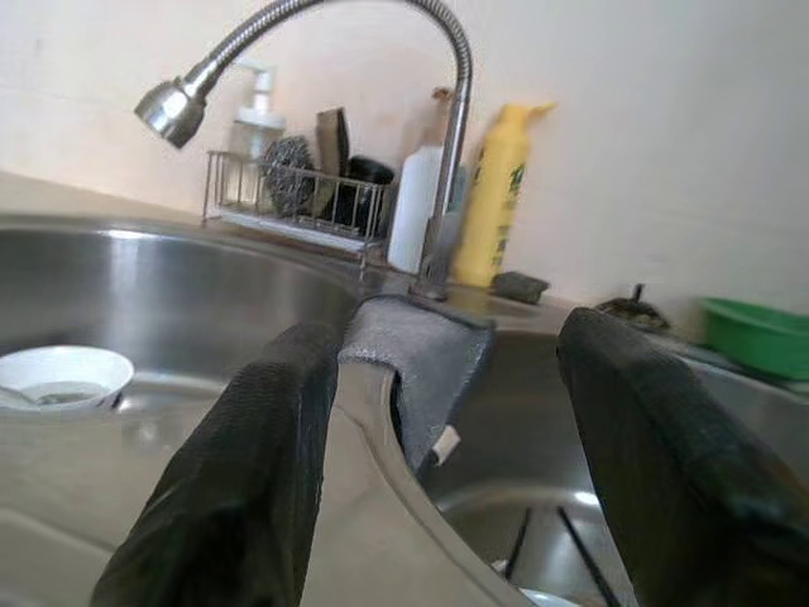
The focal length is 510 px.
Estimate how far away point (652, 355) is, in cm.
7.5
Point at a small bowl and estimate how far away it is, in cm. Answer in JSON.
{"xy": [66, 378], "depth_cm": 48.1}
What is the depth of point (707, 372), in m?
0.446
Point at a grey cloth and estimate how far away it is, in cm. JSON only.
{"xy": [436, 347], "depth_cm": 37.7}
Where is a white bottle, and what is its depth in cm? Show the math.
Position in the image: (257, 125)
Opposite edges: (231, 133), (279, 137)
Span in pixels = sqrt((279 - 231)^2 + (137 - 133)^2) = 48 px
True span ≈ 5.7 cm
Depth = focal length * true span / span in pixels = 510 * 5.7 / 48 = 60.6 cm
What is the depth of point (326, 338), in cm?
9.4
